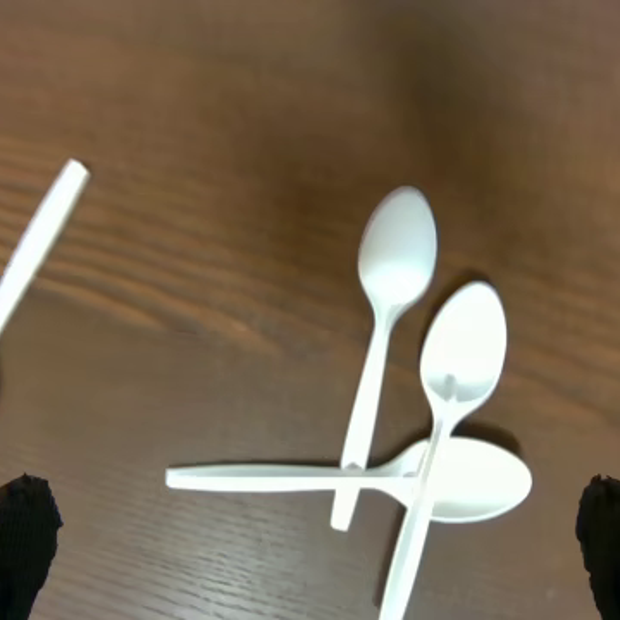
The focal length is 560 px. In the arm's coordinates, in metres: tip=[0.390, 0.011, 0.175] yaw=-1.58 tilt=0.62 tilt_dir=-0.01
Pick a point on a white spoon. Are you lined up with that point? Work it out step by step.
White spoon: at (465, 341)
Spot straight below the gripper: (306, 441)
Gap right in the picture ≈ 0.077 m
Gap up in the picture ≈ 0.048 m
Picture right, in the arm's axes = (cos(yaw), sin(yaw)) = (cos(-1.58), sin(-1.58)) = (-0.009, -1.000)
Picture up, in the arm's axes = (-sin(yaw), cos(yaw)) = (1.000, -0.009)
Move = gap right × picture right + gap up × picture up = 0.077 × (-0.009, -1.000) + 0.048 × (1.000, -0.009) = (0.047, -0.077) m
New position = tip + move = (0.390, 0.011) + (0.047, -0.077) = (0.437, -0.066) m
Length of the move = √(0.047² + (-0.077)²) = 0.090 m
Lined up (within 0.02 m)? 0.090 ≥ 0.02, so no
